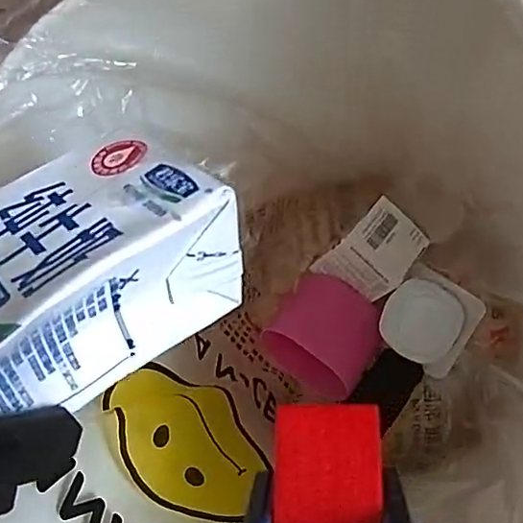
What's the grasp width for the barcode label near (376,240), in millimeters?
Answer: 56 mm
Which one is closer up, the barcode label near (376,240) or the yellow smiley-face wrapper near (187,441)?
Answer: the yellow smiley-face wrapper
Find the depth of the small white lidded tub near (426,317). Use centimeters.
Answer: 34 cm
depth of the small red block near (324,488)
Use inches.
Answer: 4 in
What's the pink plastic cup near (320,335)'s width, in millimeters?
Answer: 68 mm
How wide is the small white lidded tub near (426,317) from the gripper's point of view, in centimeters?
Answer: 5 cm
